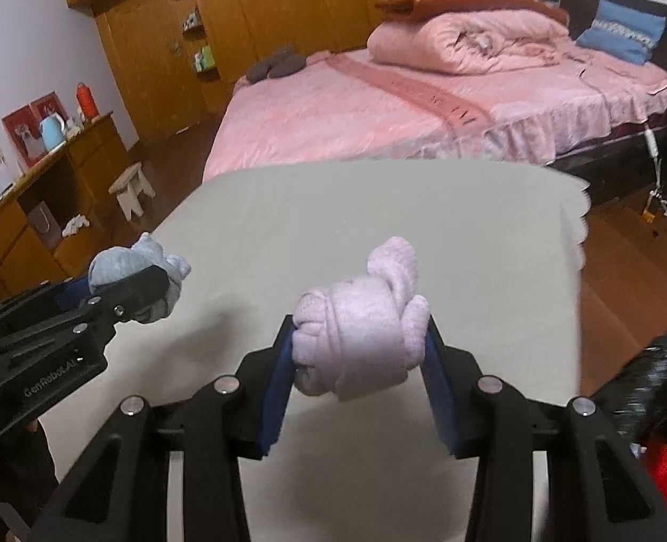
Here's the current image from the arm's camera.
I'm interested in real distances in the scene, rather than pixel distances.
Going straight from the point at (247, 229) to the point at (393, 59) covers 111.9 cm.
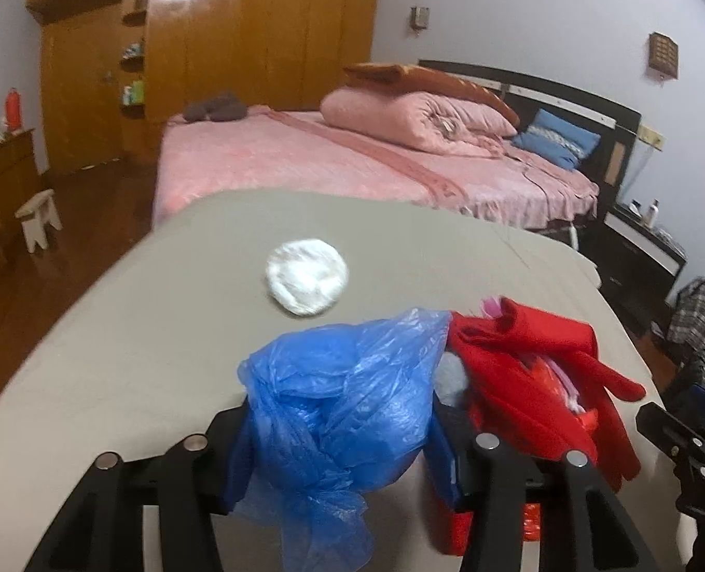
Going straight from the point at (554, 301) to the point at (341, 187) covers 48.7 cm.
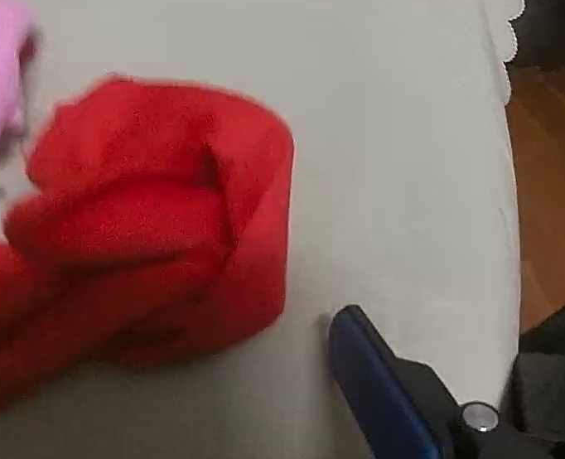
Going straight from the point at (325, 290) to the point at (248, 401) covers 3.8 cm.
